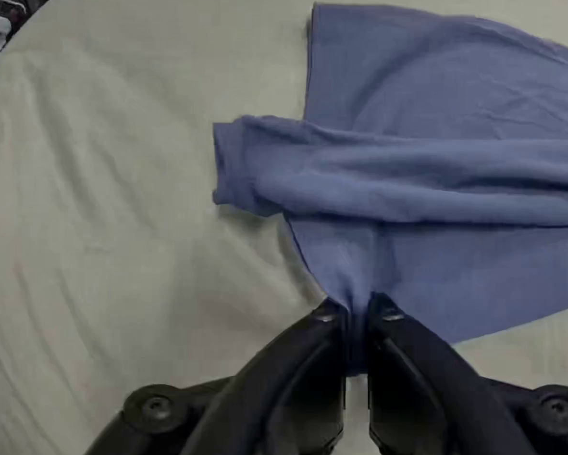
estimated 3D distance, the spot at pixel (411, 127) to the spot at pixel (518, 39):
20.4 cm
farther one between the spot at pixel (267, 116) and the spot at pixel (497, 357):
the spot at pixel (267, 116)
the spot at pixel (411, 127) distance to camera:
15.7 cm
